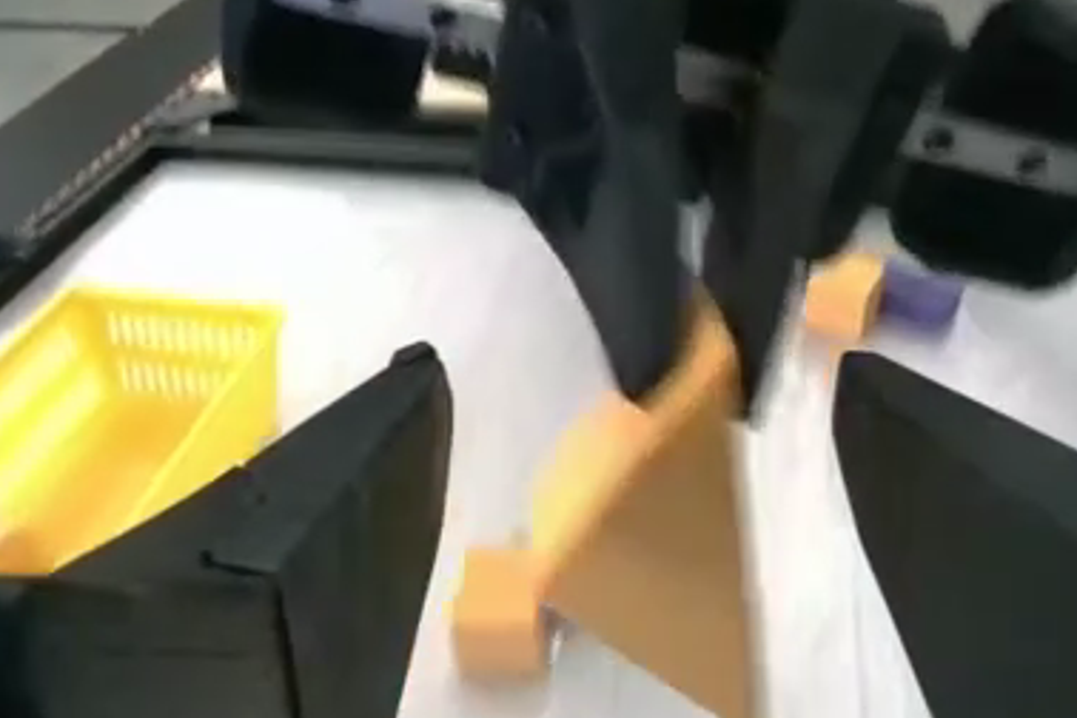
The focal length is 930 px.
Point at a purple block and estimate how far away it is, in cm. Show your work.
Position in the image: (918, 303)
Endpoints: (883, 288), (958, 306)
Size in pixels = √((958 - 883)² + (306 - 288)²) = 77 px
Actual size ≈ 3.7 cm
Distance = focal length · actual size / size in pixels = 930 · 3.7 / 77 = 44.7 cm
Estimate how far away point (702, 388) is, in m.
0.122
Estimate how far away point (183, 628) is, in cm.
4.7
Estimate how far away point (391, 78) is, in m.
0.185
